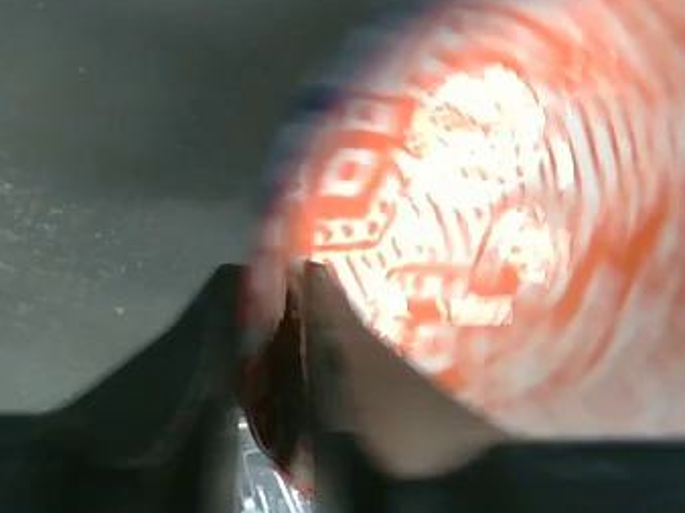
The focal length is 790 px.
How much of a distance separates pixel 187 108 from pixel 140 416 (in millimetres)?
85

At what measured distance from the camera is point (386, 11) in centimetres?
15.3

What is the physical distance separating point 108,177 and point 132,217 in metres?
0.011

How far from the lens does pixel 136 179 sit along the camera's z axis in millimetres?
155

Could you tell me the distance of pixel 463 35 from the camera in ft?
0.479

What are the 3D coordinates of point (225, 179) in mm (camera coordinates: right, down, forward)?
(-24, -16, 161)

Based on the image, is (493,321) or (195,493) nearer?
(195,493)

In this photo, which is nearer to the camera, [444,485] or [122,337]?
[444,485]

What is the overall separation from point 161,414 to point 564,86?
0.105 metres

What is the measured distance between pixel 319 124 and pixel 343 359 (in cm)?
6.1

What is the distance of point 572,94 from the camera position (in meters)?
0.153

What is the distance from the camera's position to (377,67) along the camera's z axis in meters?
0.144

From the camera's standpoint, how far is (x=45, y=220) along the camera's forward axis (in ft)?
0.504

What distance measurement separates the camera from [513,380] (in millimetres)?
164

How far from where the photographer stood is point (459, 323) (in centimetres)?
16.0

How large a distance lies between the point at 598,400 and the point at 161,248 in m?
0.094

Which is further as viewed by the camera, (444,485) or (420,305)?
(420,305)

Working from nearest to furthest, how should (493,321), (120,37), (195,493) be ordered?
(195,493) → (120,37) → (493,321)

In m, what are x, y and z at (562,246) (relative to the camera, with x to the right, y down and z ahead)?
(0.043, -0.002, 0.162)

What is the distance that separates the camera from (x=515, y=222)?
0.521ft

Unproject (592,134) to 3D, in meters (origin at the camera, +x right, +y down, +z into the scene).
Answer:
(0.048, -0.024, 0.156)

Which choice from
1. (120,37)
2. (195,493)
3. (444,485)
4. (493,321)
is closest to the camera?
(444,485)

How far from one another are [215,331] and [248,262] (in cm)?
6.6
